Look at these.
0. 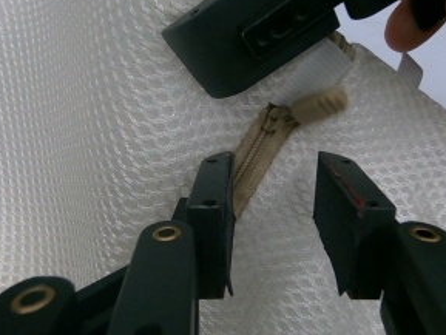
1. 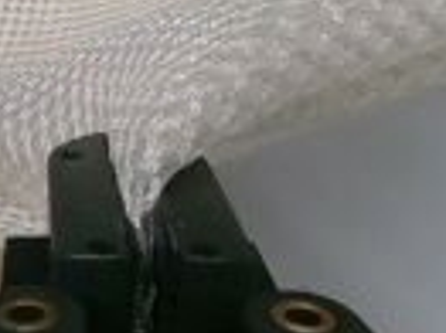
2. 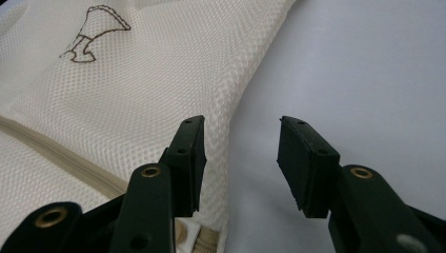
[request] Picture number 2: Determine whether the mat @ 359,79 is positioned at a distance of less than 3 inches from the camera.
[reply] No
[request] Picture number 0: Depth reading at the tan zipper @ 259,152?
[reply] 4.6 inches
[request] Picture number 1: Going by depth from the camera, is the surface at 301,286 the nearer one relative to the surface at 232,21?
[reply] No
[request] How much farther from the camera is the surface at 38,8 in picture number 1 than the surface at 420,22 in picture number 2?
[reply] 2.5 inches
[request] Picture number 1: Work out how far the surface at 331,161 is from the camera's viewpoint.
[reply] 8.2 inches
